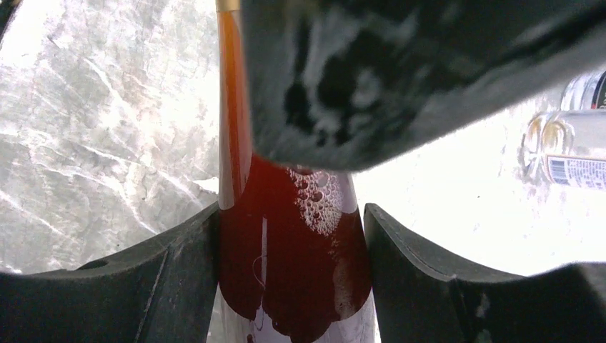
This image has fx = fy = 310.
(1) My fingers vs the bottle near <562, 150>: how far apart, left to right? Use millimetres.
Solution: right by 284
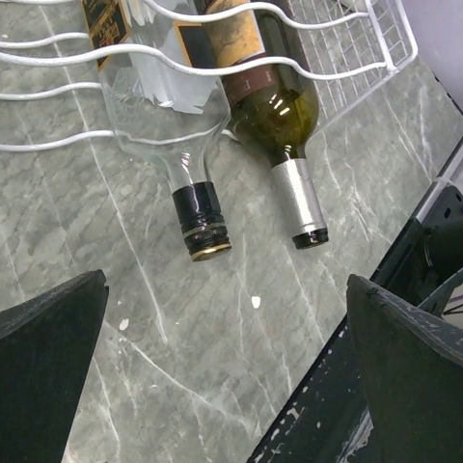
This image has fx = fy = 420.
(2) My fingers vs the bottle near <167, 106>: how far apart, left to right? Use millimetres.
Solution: left by 41
